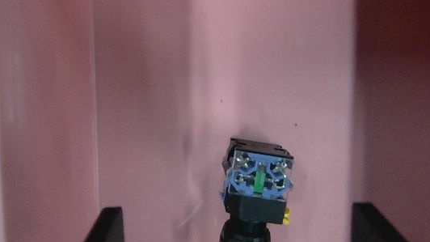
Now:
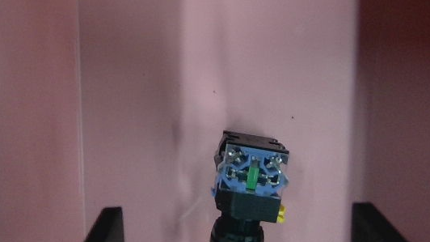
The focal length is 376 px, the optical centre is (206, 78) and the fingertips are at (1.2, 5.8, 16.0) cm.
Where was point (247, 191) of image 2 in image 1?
[255, 194]
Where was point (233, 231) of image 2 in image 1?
[242, 232]
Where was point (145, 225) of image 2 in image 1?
[156, 228]
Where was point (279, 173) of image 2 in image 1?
[284, 177]
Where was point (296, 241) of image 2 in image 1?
out of view
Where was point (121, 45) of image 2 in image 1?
[133, 58]
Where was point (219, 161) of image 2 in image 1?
[228, 166]
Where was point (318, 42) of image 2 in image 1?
[318, 53]
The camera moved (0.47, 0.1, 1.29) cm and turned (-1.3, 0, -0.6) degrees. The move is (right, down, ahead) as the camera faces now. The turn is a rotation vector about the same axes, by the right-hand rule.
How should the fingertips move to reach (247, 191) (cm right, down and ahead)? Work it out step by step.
In image 1: (255, 194)
Lens distortion: small
Corrected for the turn = (255, 194) rotated by (1.3, 0, 0.6) degrees = (254, 185)
Parallax in x = 254 - 247 = 7 px, too small to triangulate
Estimated depth ≈ 19.0 cm
Right of the camera = (x - centre x) * depth / focal length = (247 - 206) * 19.0 / 376 = 2.1 cm
Down from the camera = (y - centre y) * depth / focal length = (191 - 78) * 19.0 / 376 = 5.7 cm
Offset = (right, down, depth) - fingertips = (2.1, 5.7, 19.0) - (1.2, 5.8, 16.0) = (0.9, -0.1, 3.0) cm
Between the fingers? no
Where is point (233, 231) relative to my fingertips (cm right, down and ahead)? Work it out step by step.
In image 1: (242, 232)
Lens distortion: small
Corrected for the turn = (242, 232) rotated by (1.3, 0, 0.6) degrees = (240, 222)
Parallax in y = 222 - 231 = -9 px, too small to triangulate
Estimated depth ≈ 19.2 cm
Right of the camera = (x - centre x) * depth / focal length = (233 - 206) * 19.2 / 376 = 1.4 cm
Down from the camera = (y - centre y) * depth / focal length = (231 - 78) * 19.2 / 376 = 7.8 cm
Offset = (right, down, depth) - fingertips = (1.4, 7.8, 19.2) - (1.2, 5.8, 16.0) = (0.2, 2.0, 3.2) cm
Between the fingers? no
